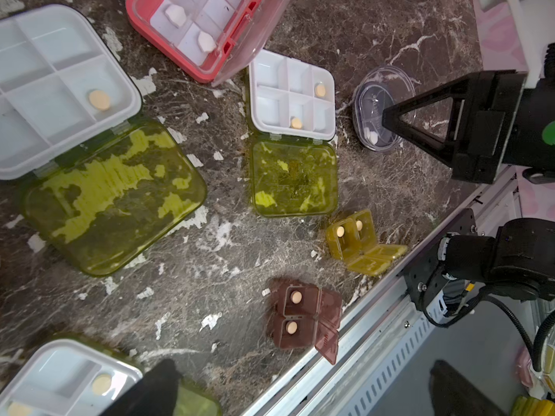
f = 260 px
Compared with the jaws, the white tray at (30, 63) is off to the left.
